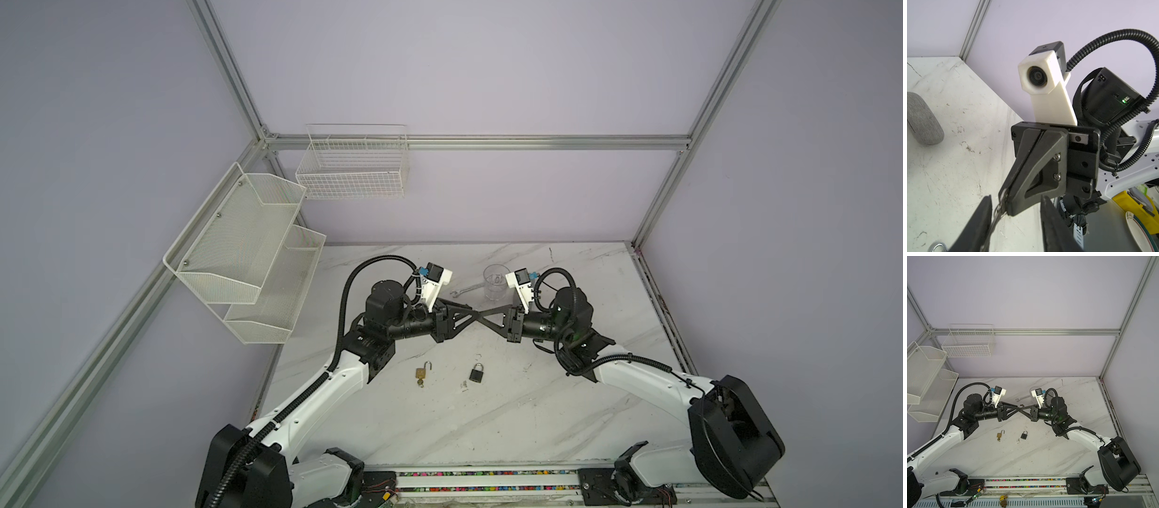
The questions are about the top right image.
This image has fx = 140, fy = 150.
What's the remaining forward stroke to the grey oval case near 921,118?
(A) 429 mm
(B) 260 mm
(B) 260 mm

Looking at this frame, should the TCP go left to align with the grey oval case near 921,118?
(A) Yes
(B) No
(A) Yes

